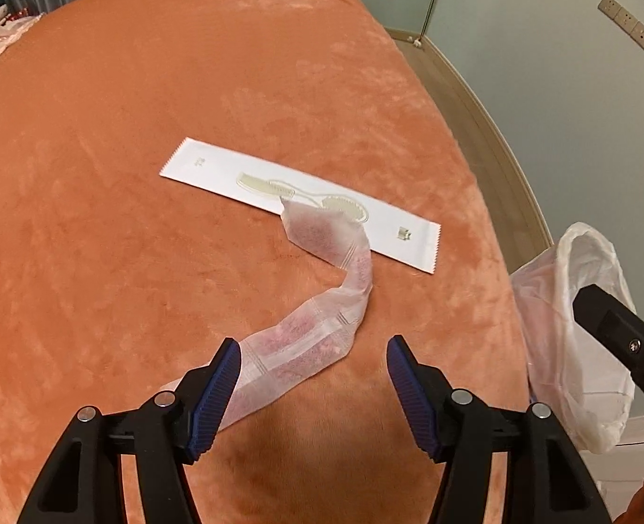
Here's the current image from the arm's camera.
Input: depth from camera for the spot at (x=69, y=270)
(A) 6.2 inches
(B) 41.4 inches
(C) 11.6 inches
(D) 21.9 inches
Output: A
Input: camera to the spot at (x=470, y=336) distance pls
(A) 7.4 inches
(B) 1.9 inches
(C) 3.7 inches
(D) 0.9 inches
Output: A
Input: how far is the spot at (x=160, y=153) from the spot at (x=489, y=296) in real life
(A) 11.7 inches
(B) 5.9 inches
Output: A
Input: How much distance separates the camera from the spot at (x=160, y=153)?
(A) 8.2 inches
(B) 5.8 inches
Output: A
